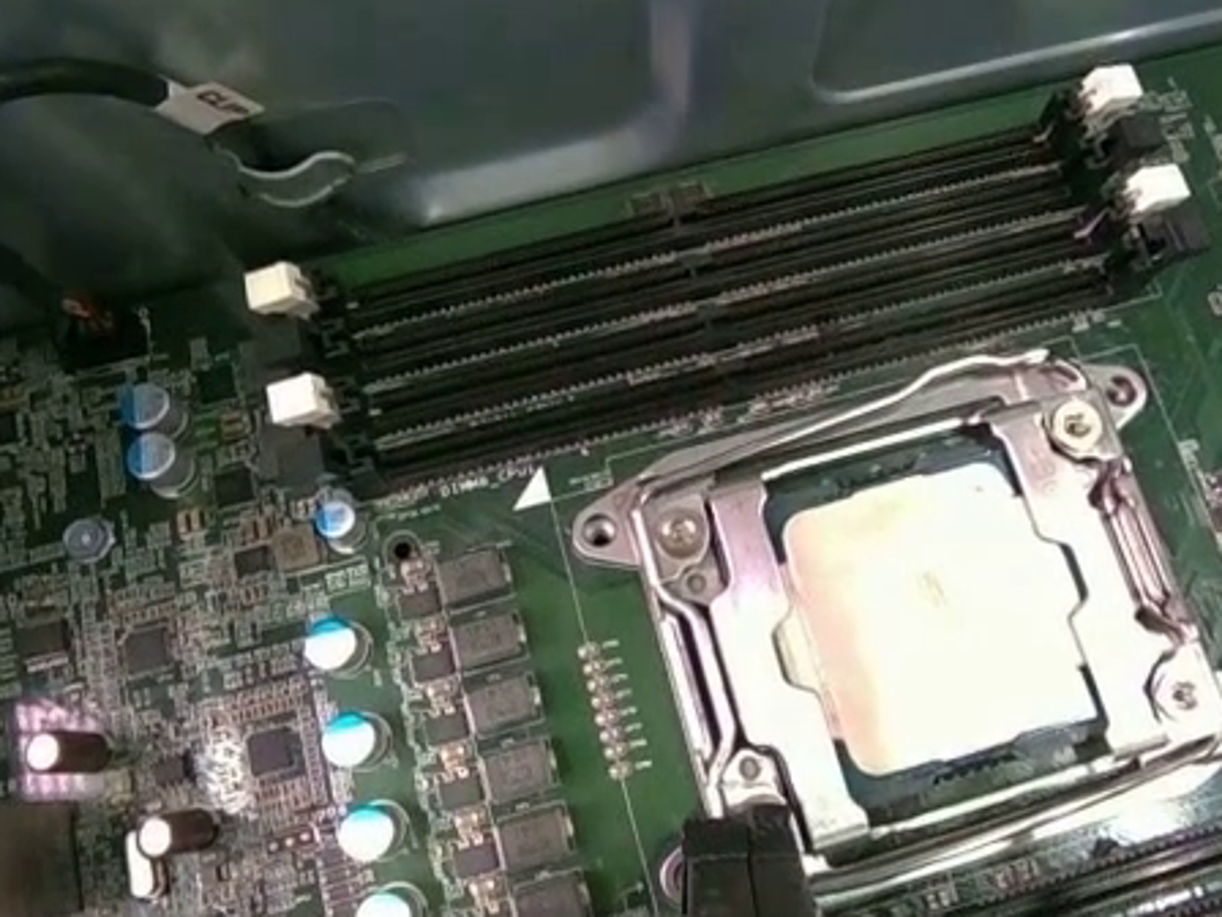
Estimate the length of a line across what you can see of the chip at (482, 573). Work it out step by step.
True size ~ 1.1 cm
Opposite edges: (441, 586), (506, 566)
Size in pixels = sqrt((506 - 441)**2 + (586 - 566)**2) = 68 px
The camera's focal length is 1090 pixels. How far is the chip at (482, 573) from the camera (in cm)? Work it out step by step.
Depth = focal length * true size / size in pixels = 1090 * 1.1 / 68 = 17.6 cm
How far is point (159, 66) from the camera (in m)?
0.147
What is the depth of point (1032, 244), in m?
0.194
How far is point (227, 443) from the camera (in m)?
0.183
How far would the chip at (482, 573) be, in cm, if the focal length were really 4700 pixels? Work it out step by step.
Depth = focal length * true size / size in pixels = 4700 * 1.1 / 68 = 76.0 cm
